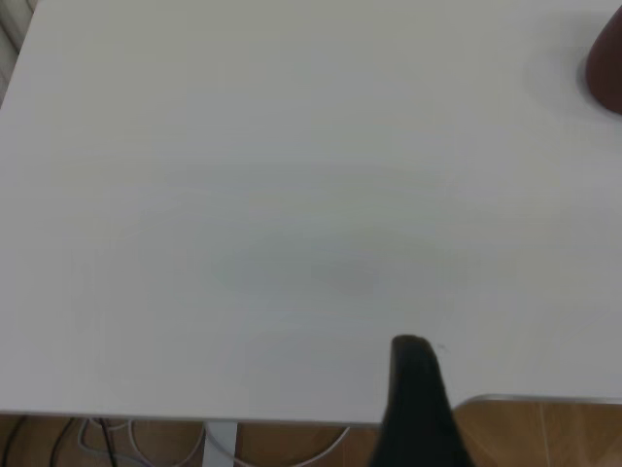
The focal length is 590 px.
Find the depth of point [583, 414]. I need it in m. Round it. 1.20 m.
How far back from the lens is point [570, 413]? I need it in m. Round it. 1.20 m.
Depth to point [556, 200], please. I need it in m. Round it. 0.53 m.
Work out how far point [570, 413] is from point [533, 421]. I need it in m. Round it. 0.08 m.
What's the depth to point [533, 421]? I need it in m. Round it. 1.19 m.
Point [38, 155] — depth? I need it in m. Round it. 0.56 m.
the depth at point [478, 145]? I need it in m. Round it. 0.55 m.
